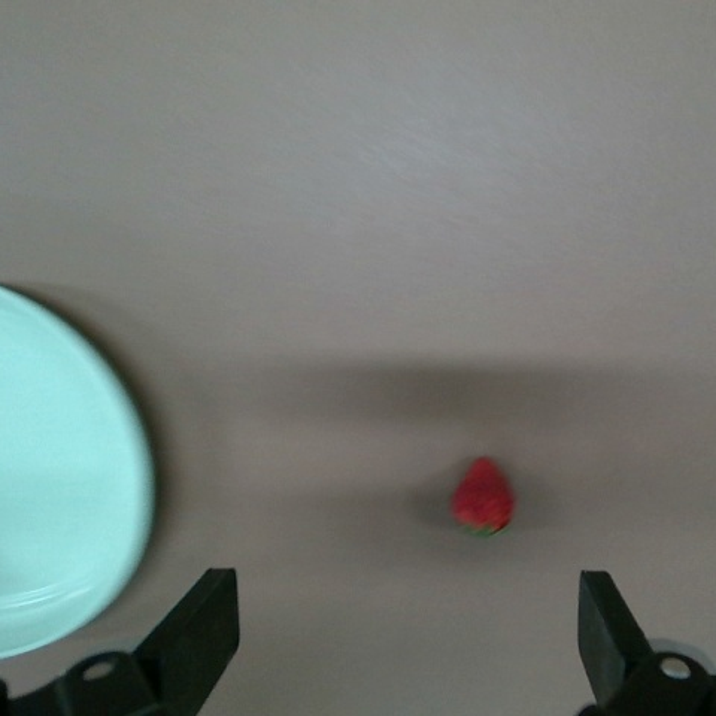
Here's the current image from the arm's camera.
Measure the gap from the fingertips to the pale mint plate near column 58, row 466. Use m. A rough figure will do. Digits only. 0.23
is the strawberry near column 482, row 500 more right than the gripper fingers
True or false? True.
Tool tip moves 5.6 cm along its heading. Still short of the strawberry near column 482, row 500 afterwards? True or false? True.
